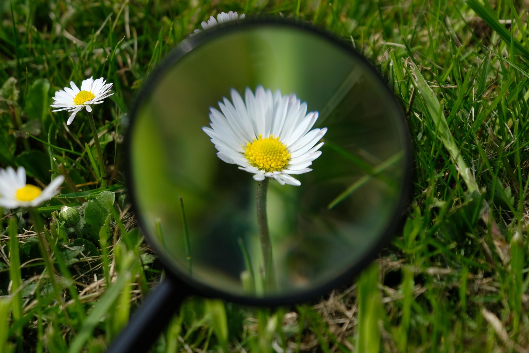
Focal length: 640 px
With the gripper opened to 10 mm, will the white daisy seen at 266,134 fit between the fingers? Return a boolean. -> false
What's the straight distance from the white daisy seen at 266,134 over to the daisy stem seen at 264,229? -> 19 mm
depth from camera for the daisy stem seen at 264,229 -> 109 mm
